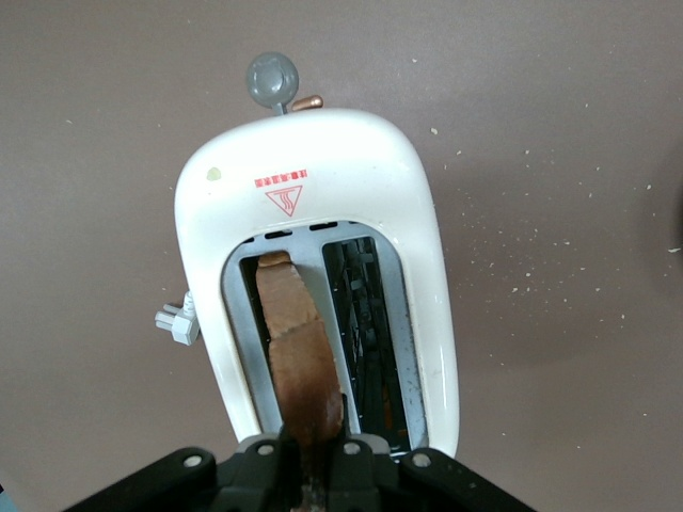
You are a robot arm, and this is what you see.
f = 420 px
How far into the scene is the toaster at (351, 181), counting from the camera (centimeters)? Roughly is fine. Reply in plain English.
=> The range from the camera to the toaster at (351, 181) is 19 cm.
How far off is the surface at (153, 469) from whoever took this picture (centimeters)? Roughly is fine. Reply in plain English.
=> The camera is separated from the surface at (153, 469) by 11 cm.
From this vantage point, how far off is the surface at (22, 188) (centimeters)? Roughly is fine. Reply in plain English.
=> From where the picture was taken, the surface at (22, 188) is about 36 cm away.
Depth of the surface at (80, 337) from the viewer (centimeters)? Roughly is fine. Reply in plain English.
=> Relative to the camera, the surface at (80, 337) sits at a depth of 40 cm.
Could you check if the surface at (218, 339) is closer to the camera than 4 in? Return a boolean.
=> False
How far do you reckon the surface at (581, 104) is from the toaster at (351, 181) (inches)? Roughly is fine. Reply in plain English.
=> The toaster at (351, 181) lies at a distance from the surface at (581, 104) of about 9 in.
